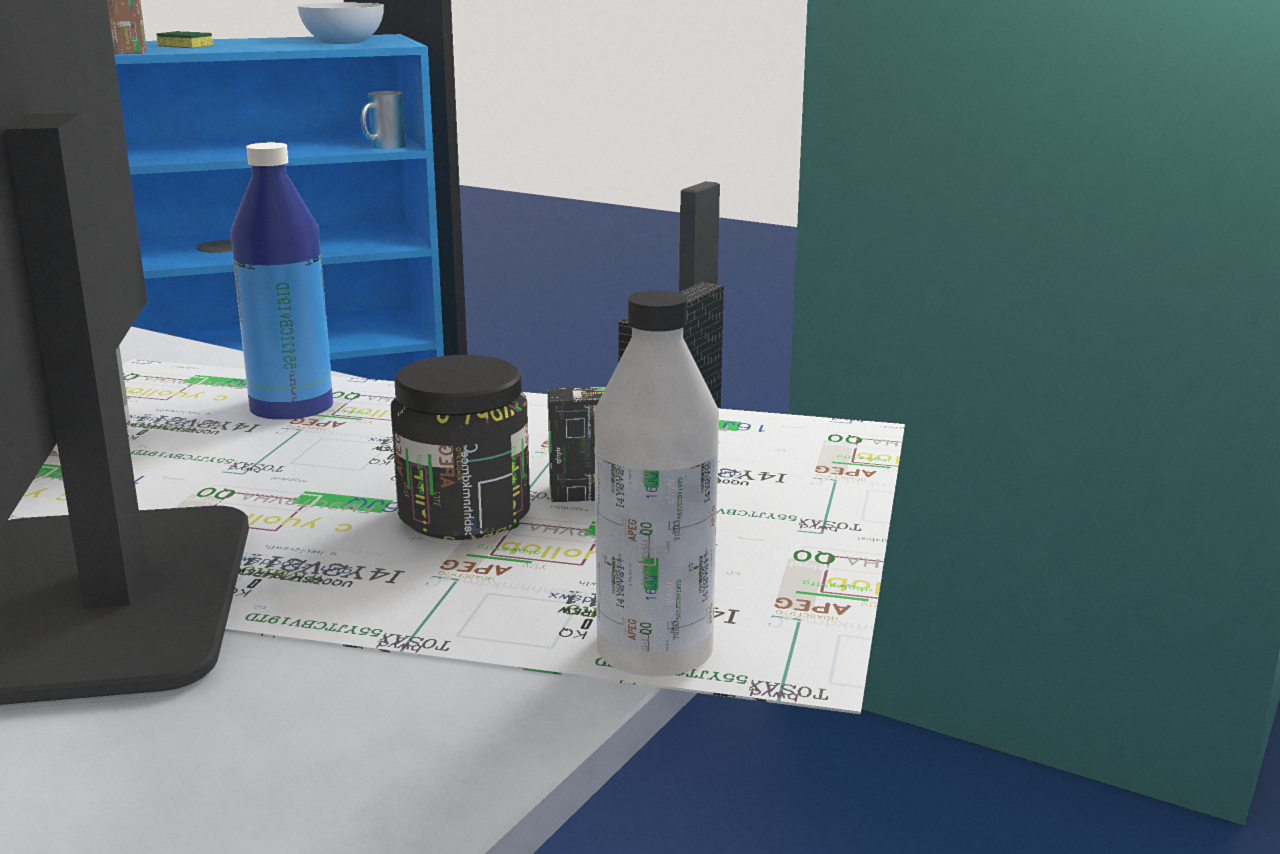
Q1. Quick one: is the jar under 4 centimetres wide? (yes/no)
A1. No.

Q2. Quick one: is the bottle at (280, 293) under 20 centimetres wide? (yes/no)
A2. Yes.

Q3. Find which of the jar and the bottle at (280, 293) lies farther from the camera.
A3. The bottle.

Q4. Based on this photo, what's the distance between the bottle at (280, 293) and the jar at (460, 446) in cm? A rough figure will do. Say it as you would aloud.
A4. Twenty-eight centimetres.

